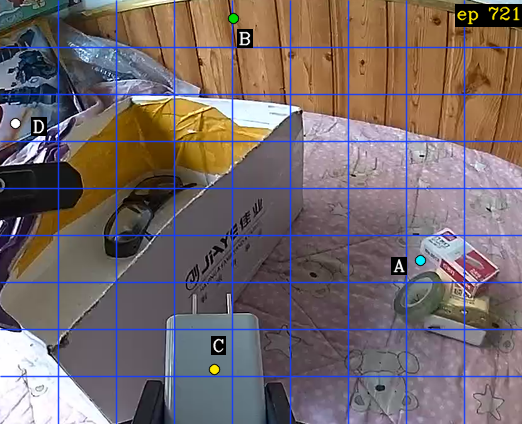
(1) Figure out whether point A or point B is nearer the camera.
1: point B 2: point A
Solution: 2: point A
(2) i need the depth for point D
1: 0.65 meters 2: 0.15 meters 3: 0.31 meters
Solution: 1: 0.65 meters
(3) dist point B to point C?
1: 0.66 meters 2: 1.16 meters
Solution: 1: 0.66 meters
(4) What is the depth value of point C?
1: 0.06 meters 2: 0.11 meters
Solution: 2: 0.11 meters
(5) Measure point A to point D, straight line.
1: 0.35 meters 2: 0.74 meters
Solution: 2: 0.74 meters
